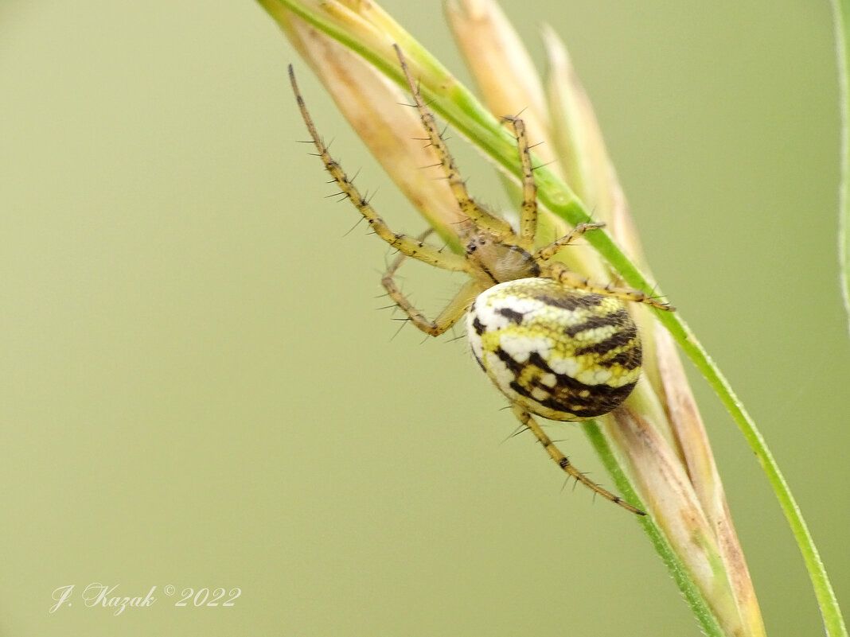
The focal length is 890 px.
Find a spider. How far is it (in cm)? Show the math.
Pixel: (516, 300)
Edge pixels: (289, 69), (642, 514)
Size in the image = √((642 - 289)² + (514 - 69)²) = 568 px
Real size ≈ 1.3 cm
Distance = focal length × real size / size in the image = 890 × 1.3 / 568 = 2.0 cm
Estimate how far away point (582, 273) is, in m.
0.020
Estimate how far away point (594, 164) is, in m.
0.019
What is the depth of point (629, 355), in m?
0.019
